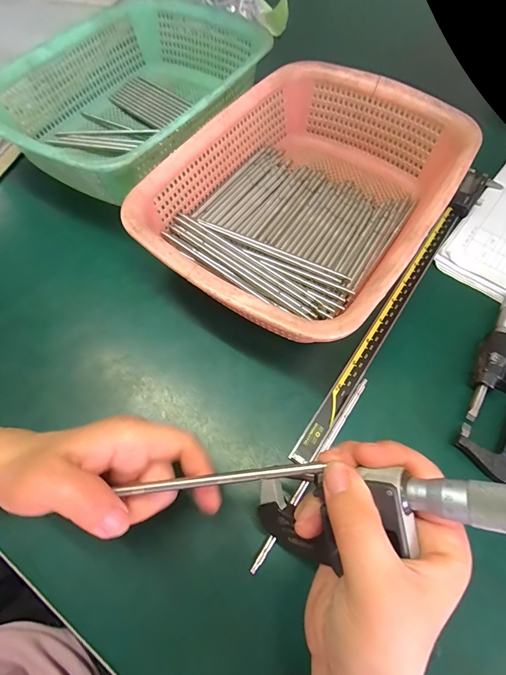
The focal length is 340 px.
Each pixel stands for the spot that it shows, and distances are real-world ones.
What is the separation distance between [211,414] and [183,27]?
49.8cm

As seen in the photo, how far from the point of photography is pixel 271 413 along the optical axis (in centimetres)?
27.7

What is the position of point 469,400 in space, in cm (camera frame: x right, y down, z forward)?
(17.2, 5.0, 26.9)

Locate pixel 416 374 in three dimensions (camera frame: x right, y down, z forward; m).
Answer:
(0.138, 0.031, 0.284)

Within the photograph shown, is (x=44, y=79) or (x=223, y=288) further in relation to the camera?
(x=44, y=79)

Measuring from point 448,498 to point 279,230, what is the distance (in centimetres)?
27.3

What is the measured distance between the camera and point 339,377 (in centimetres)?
28.4

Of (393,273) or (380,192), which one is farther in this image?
(380,192)

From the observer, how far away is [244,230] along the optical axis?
0.34 meters

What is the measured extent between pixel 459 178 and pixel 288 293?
173mm

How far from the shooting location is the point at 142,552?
247 mm

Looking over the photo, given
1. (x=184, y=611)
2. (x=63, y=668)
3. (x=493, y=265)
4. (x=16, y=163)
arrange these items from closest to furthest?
(x=184, y=611), (x=63, y=668), (x=493, y=265), (x=16, y=163)

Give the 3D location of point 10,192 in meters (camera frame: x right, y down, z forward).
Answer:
(-0.277, -0.166, 0.386)

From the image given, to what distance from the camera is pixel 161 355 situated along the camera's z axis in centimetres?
30.4

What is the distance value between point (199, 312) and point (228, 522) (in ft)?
0.59

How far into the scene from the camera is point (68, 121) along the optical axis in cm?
42.4

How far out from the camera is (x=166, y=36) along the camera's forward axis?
45.0cm

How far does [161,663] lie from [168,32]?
2.146ft

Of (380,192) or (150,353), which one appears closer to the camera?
(150,353)

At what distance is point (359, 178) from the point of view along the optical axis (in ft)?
1.26

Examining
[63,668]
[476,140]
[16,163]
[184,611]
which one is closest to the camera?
[184,611]

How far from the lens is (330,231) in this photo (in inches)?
13.28

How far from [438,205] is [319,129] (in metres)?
0.20
